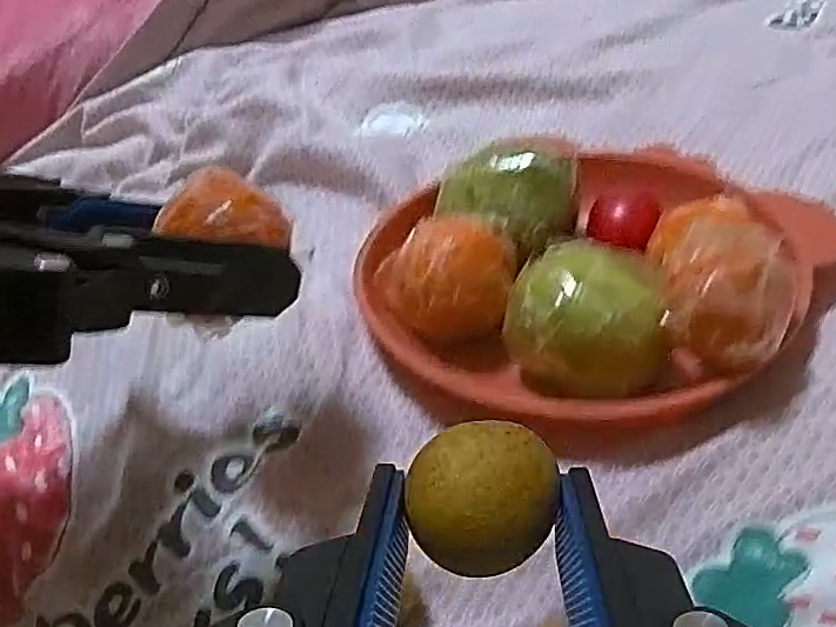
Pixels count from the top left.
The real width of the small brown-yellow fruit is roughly 2.4 centimetres.
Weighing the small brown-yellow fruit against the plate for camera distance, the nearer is the small brown-yellow fruit.
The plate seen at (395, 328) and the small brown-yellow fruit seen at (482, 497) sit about 13.1 centimetres from each other.
